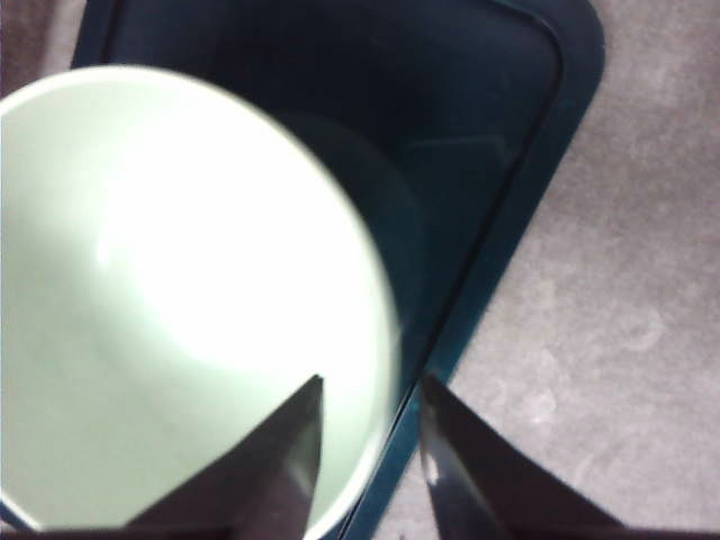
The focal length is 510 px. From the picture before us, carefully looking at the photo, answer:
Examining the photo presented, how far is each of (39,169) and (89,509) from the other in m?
0.100

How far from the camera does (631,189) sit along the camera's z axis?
0.157m

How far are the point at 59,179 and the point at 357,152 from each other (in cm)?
8.9

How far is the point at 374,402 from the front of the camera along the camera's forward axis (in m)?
0.122

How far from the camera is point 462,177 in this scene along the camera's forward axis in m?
0.160

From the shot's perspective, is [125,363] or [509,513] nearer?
[509,513]

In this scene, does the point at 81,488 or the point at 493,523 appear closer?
the point at 493,523

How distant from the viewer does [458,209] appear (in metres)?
0.162

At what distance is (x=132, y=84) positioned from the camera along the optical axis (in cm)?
12.5

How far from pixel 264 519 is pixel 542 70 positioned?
13.8cm

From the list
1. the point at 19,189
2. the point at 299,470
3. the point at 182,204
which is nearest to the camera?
the point at 299,470

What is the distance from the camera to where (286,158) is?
0.360ft

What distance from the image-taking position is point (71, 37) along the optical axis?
0.568ft

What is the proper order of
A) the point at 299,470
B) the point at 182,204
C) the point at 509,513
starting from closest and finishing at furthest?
1. the point at 509,513
2. the point at 299,470
3. the point at 182,204

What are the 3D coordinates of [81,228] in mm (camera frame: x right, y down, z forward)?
(-91, -13, 162)

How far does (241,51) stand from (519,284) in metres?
0.117

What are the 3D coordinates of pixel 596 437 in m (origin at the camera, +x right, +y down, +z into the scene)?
(0.077, 0.057, 0.174)

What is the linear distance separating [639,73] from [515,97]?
36 millimetres

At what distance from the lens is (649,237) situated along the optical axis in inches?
6.25

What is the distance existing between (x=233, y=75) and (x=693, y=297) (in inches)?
6.39

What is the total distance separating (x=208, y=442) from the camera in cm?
17.2

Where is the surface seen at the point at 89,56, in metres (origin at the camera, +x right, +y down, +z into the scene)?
(-0.095, -0.072, 0.173)

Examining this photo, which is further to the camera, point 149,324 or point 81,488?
point 149,324
